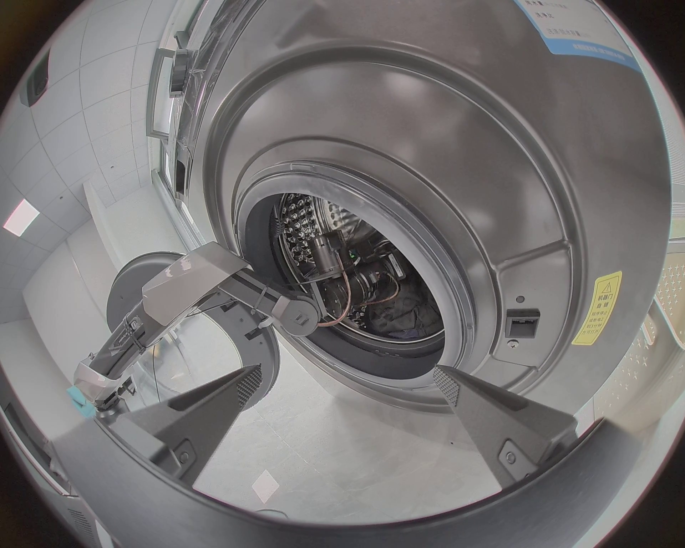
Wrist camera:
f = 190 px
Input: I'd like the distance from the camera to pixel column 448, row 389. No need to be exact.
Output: 3 inches
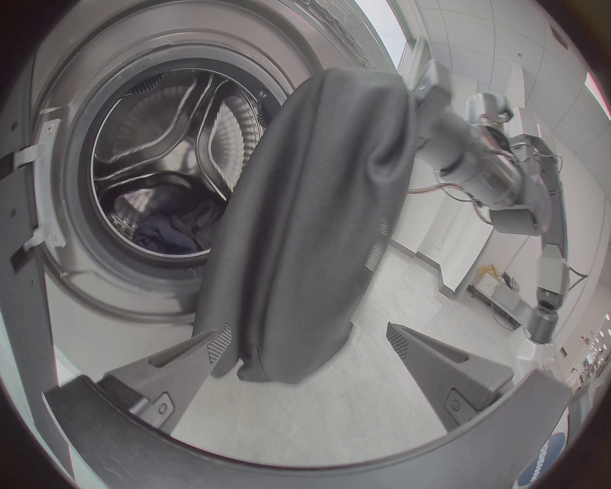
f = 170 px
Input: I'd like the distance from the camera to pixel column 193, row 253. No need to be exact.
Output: 11 inches
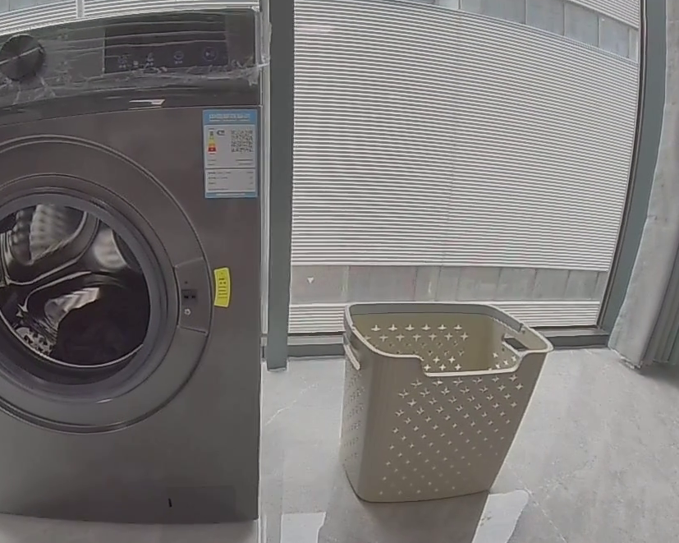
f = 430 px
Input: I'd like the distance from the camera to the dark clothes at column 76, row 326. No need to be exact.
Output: 23 inches
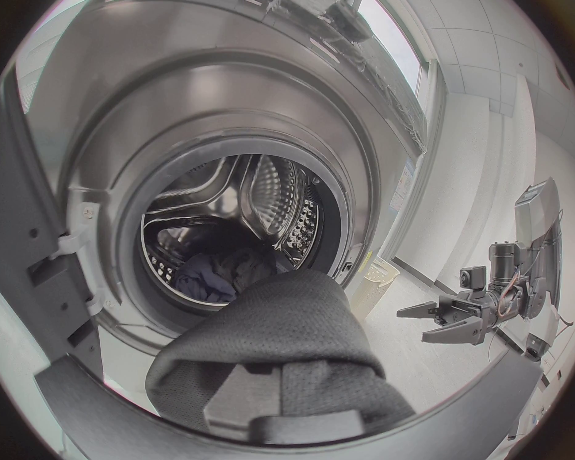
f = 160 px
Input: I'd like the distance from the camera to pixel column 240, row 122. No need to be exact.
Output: 5 inches
